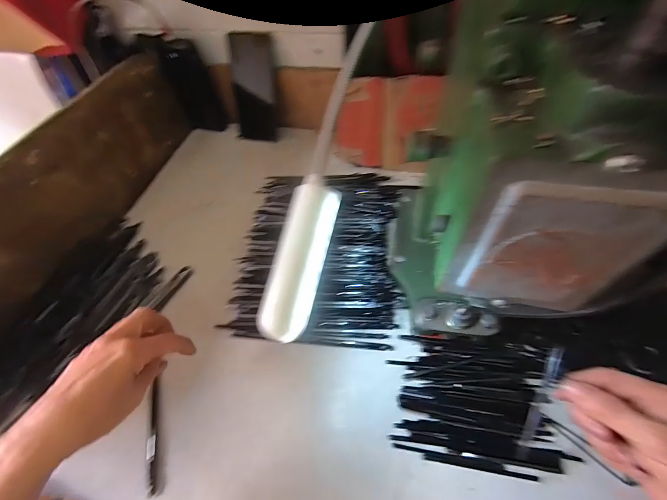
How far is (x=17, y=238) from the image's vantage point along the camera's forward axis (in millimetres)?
363

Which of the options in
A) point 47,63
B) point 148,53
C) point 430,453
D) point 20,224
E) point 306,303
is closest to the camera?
point 306,303

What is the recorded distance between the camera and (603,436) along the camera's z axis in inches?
8.91

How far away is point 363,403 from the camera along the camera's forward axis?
0.315 m

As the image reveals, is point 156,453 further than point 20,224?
No

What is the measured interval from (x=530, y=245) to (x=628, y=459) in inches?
7.75

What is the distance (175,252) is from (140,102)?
0.835 feet

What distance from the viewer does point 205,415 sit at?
32.7 centimetres

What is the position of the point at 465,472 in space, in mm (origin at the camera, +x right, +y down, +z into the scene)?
(119, 201, 278)

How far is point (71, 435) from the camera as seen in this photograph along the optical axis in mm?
205

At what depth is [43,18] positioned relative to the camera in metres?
0.428

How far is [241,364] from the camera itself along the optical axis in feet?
1.162

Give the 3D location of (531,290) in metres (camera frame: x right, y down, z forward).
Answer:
(0.125, 0.026, 0.194)

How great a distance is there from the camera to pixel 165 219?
477mm

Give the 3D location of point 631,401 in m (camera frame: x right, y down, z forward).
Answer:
(0.220, 0.112, 0.228)

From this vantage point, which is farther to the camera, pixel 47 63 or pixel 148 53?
pixel 47 63

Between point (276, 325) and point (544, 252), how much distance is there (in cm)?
14.2

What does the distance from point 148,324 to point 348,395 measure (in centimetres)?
20.8

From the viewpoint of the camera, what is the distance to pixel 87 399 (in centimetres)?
20.9

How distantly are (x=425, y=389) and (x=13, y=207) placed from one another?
504mm

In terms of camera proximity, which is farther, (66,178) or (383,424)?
(66,178)

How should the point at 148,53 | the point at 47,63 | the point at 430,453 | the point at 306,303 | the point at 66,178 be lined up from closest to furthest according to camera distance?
the point at 306,303 → the point at 430,453 → the point at 66,178 → the point at 148,53 → the point at 47,63

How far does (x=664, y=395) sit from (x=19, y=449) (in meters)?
0.432
